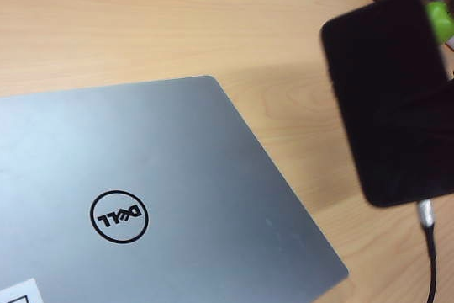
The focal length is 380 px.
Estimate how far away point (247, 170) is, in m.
0.335
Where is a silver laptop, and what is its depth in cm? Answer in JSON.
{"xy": [122, 198], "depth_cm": 26.7}
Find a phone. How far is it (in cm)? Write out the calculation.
Position in the image: (393, 88)
Edges: (370, 5), (425, 199)
Size in the image = √((425 − 370)² + (199 − 5)²) = 202 px
True size ≈ 16.2 cm
Depth = focal length × true size ÷ size in the image = 380 × 16.2 ÷ 202 = 30.5 cm
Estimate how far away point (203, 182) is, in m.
0.306
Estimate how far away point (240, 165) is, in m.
0.334
